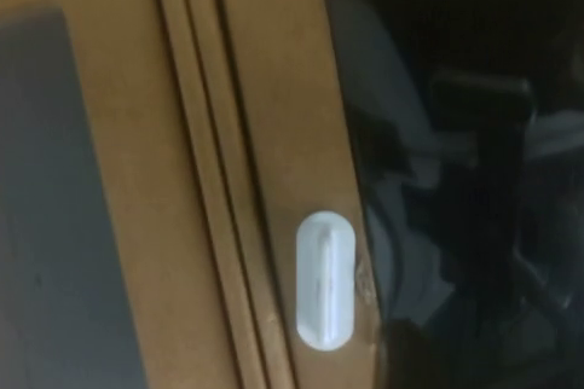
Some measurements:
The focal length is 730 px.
Give me a length estimate for the white handle at (x=325, y=280). [cm] Roughly is fine.
4 centimeters
Let me know the depth of the white handle at (x=325, y=280). [cm] Roughly is fine.
20 centimeters
